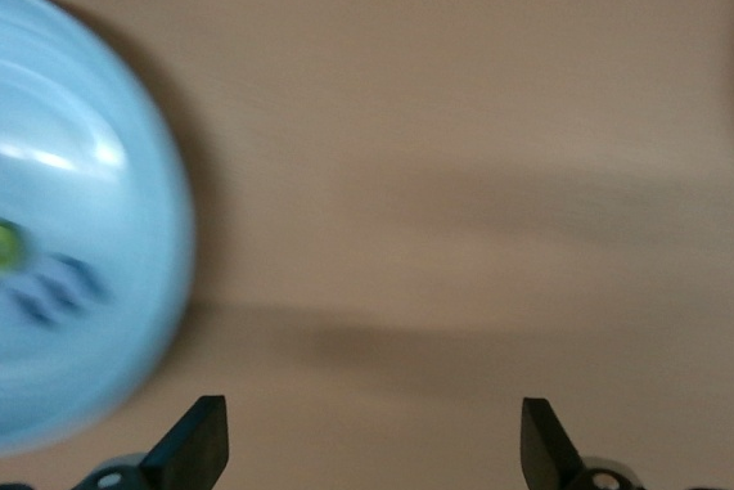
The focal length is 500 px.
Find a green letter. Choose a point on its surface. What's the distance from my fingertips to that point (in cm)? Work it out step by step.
Where the fingertips would meet: pixel (373, 425), depth ~ 16.4 cm
Green letter: pixel (0, 246), depth ~ 21.0 cm
Forward = object depth - fingertip depth = 21.0 - 16.4 = 4.6 cm
Right of the fingertips ~ -16.2 cm
Down from the fingertips ~ -5.8 cm
Distance = sqrt(forward**2 + right**2 + down**2) = sqrt(4.6**2 + (-16.2)**2 + (-5.8)**2) = 17.8 cm
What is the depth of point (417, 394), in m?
0.240
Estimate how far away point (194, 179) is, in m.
0.220
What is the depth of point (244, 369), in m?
0.233
